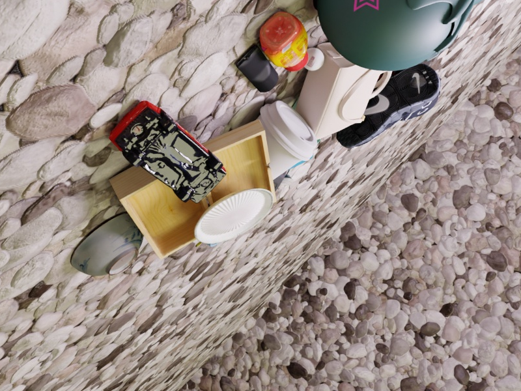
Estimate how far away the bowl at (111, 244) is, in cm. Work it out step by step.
Edge pixels: (75, 269), (134, 223)
True size across the line of sight ~ 13.4 cm
Size in the image = sqrt((134 - 75)**2 + (269 - 223)**2) = 75 px
Focal length ~ 600 px
Depth = focal length * true size / size in the image = 600 * 13.4 / 75 = 107.2 cm
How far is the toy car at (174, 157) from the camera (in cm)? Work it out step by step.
Edge pixels: (123, 116), (210, 192)
True size across the line of sight ~ 16.5 cm
Size in the image = sqrt((210 - 123)**2 + (192 - 116)**2) = 116 px
Depth = focal length * true size / size in the image = 600 * 16.5 / 116 = 85.3 cm
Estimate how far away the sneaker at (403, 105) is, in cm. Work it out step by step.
Edge pixels: (335, 136), (440, 82)
True size across the line of sight ~ 25.6 cm
Size in the image = sqrt((440 - 335)**2 + (136 - 82)**2) = 118 px
Depth = focal length * true size / size in the image = 600 * 25.6 / 118 = 130.2 cm
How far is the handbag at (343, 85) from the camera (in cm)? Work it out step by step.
Edge pixels: (352, 63), (317, 139)
True size across the line of sight ~ 16.5 cm
Size in the image = sqrt((352 - 317)**2 + (139 - 63)**2) = 84 px
Depth = focal length * true size / size in the image = 600 * 16.5 / 84 = 117.9 cm
